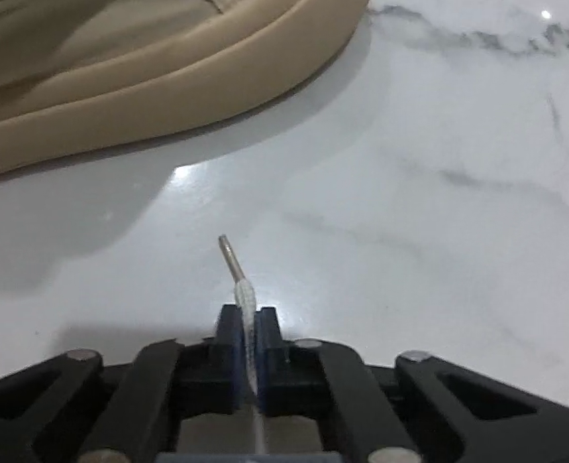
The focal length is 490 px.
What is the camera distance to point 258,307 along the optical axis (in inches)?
7.00

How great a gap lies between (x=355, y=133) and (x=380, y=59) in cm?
4.1

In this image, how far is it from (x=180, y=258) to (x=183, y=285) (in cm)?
1.0

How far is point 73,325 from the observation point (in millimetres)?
168

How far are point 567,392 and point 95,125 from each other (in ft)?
0.72

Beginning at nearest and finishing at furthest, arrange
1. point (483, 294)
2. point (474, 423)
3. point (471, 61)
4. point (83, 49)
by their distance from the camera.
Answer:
point (474, 423) → point (83, 49) → point (483, 294) → point (471, 61)

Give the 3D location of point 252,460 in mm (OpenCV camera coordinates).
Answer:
(-4, 29, 58)

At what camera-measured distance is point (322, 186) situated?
19.2 cm

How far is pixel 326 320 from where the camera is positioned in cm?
18.0

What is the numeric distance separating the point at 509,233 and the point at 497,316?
0.04m

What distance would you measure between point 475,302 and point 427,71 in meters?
0.10

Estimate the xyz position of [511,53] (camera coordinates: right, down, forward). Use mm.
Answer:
(116, -88, 221)

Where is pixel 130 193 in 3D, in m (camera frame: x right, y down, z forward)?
(-0.059, -0.014, 0.182)

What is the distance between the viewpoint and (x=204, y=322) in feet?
0.57

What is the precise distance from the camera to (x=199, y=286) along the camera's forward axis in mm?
177

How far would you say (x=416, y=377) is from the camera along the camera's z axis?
88 millimetres

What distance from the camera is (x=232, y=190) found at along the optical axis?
187mm

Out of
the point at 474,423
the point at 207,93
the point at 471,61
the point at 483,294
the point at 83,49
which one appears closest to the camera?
the point at 474,423

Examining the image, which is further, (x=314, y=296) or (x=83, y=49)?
(x=314, y=296)

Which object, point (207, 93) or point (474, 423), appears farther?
point (207, 93)

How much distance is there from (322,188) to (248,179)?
0.095 feet

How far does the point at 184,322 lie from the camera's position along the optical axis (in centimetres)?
17.4

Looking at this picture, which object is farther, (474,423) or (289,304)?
(289,304)
